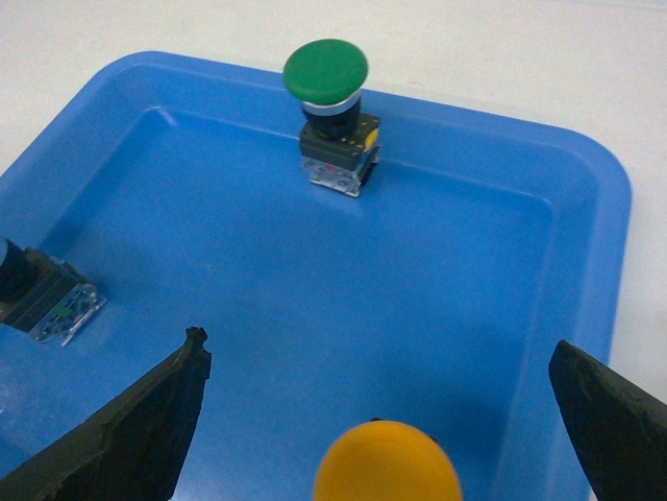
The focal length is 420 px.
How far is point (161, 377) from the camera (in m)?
0.080
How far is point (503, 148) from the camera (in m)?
0.213
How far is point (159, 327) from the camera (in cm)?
21.8
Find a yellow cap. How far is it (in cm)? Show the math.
Location: (388, 461)
Edges: (322, 460), (449, 460)
Apparent size = 449 − 322 = 127 px
True size ≈ 3.3 cm
Distance from the camera = focal length × true size ÷ apparent size = 420 × 3.3 ÷ 127 = 10.9 cm
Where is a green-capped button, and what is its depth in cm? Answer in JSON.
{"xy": [325, 71], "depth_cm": 18.1}
